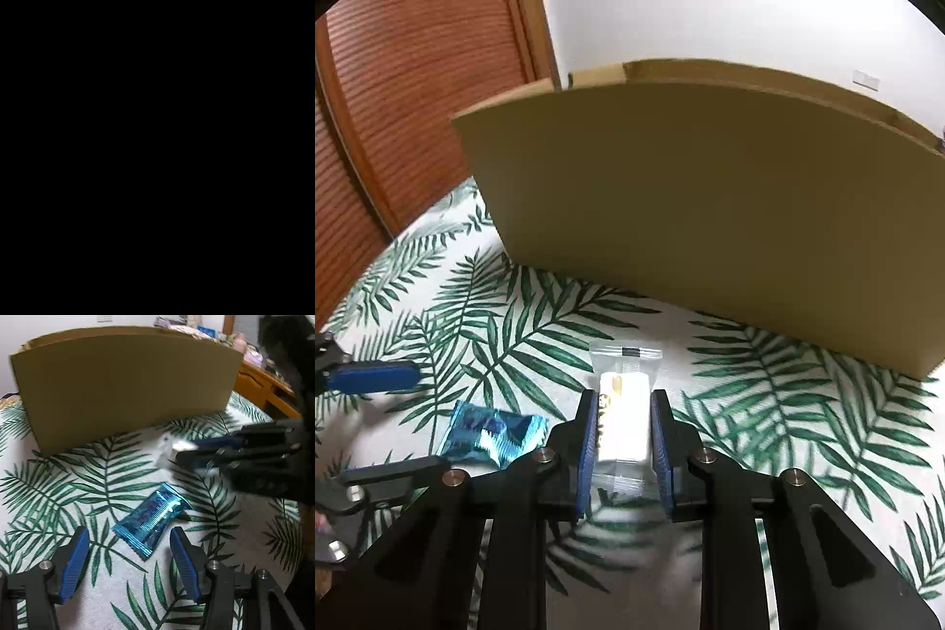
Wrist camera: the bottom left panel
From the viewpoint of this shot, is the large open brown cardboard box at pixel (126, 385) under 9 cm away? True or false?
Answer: False
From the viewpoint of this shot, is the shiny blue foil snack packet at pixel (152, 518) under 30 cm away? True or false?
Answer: True
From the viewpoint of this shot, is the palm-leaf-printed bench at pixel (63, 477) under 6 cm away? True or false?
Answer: False
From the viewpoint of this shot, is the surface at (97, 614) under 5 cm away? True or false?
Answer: False
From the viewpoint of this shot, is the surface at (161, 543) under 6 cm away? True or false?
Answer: False
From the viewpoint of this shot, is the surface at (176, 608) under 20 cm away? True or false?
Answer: True
